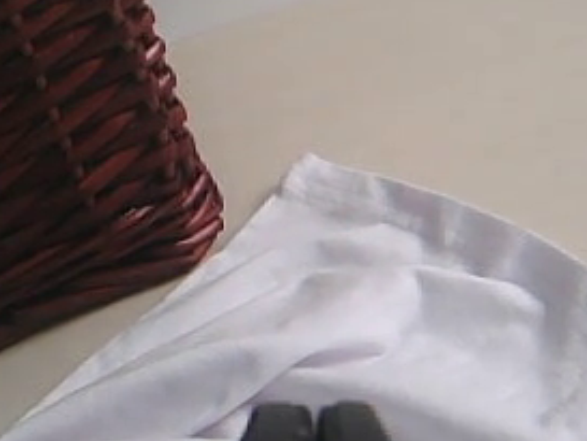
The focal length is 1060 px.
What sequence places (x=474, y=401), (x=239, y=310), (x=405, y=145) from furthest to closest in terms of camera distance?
(x=405, y=145) → (x=239, y=310) → (x=474, y=401)

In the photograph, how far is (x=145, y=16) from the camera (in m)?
0.407

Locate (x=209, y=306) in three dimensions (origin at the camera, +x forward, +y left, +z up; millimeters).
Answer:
(430, 34, -35)

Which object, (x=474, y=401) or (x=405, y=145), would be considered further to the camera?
(x=405, y=145)

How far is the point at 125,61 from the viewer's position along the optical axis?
1.339 ft

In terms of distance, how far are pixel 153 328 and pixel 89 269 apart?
1.72 inches

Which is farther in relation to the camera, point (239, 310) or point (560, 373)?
point (239, 310)

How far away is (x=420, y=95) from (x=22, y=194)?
0.658 ft

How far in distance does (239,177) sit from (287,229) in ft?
0.193

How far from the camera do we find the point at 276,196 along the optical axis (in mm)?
482

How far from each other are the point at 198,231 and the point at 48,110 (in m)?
0.088

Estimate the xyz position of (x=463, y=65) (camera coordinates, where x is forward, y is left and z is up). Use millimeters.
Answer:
(529, -85, 78)

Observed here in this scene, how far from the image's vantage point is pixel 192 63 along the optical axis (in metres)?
0.626

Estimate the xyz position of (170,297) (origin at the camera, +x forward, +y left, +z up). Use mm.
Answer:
(443, 51, -32)

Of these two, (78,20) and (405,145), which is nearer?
(78,20)

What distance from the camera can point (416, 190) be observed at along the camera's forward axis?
448 millimetres

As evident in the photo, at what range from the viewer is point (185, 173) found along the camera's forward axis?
45.0 cm

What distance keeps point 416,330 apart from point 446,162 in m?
0.114

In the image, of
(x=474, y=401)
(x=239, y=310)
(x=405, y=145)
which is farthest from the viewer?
(x=405, y=145)

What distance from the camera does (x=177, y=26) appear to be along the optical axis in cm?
66.6

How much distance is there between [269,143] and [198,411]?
0.602ft

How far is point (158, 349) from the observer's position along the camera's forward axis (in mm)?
407

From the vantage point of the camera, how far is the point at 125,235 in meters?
0.447
